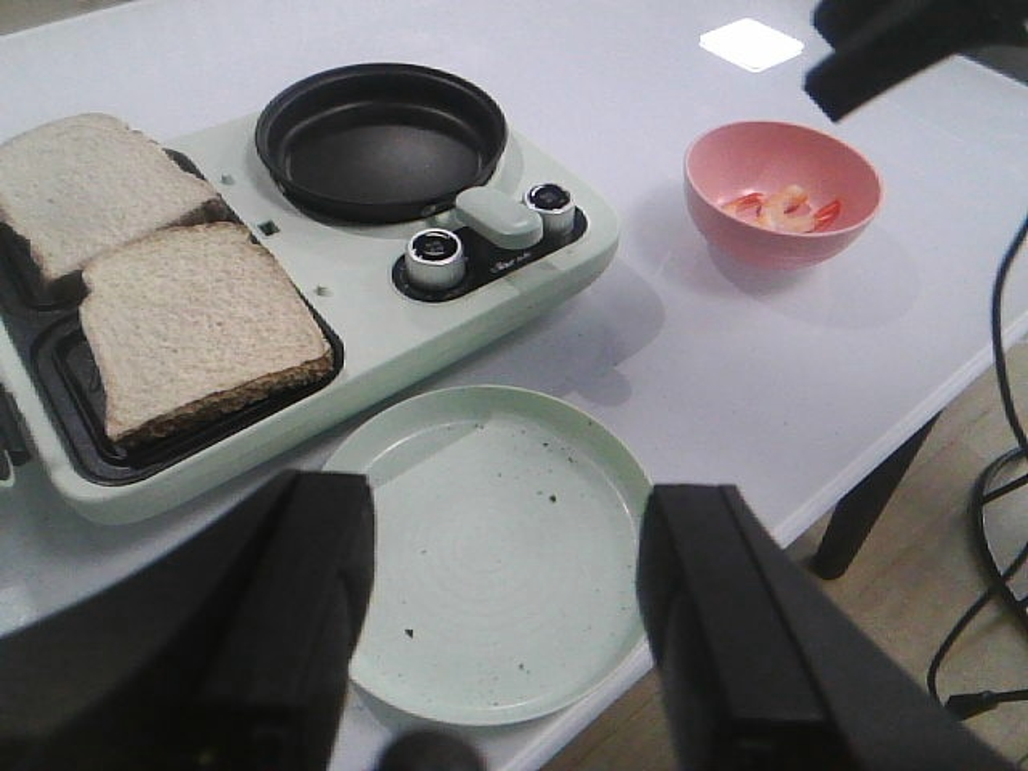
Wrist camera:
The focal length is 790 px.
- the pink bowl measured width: 13cm.
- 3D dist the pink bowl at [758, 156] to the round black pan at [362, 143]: 29cm.
